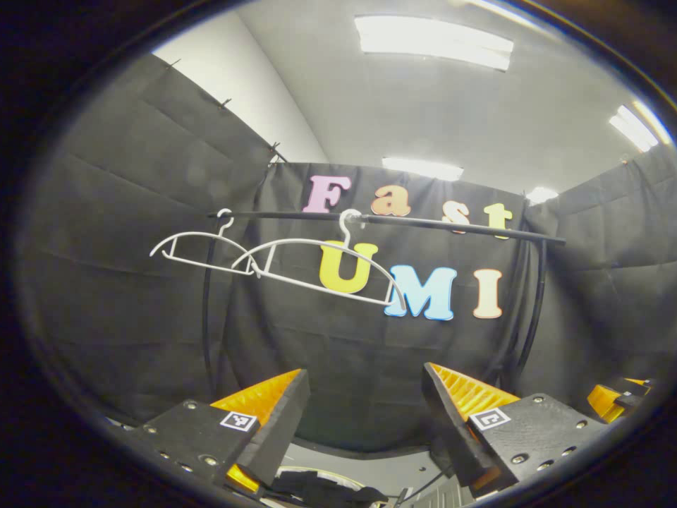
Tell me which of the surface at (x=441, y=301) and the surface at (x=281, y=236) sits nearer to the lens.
The surface at (x=441, y=301).
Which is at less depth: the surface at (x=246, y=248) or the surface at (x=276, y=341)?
The surface at (x=276, y=341).
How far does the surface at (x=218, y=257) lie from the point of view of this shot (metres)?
About 1.29 meters.
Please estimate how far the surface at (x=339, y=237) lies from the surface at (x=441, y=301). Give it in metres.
About 0.74 meters.
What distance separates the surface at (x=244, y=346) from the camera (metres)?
About 1.25 meters.
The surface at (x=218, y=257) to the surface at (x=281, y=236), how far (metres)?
About 0.45 meters.
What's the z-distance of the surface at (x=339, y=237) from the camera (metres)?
About 1.38 meters.
